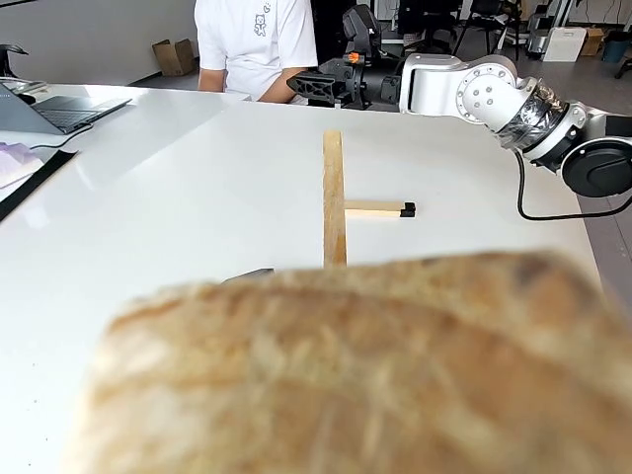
Of the spot at pixel (x=507, y=203) and the spot at pixel (x=303, y=157), the one nearer the lens is the spot at pixel (x=507, y=203).
The photo places the spot at pixel (x=415, y=373) at a depth of 0.127 m.
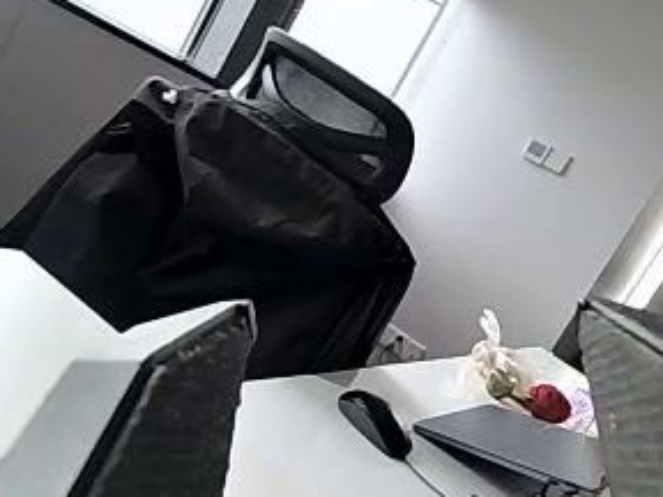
Of the spot at pixel (x=164, y=136) and the spot at pixel (x=37, y=1), the one nearer the lens is the spot at pixel (x=164, y=136).
The photo places the spot at pixel (x=44, y=334) at a depth of 0.603 m.
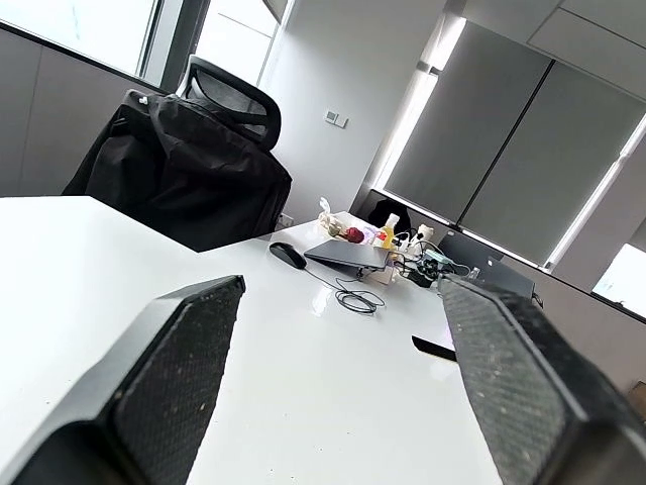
Of the spot at pixel (x=41, y=384) and the spot at pixel (x=180, y=104), the one nearer the lens is the spot at pixel (x=41, y=384).
The photo places the spot at pixel (x=139, y=363) at a depth of 0.055 m.
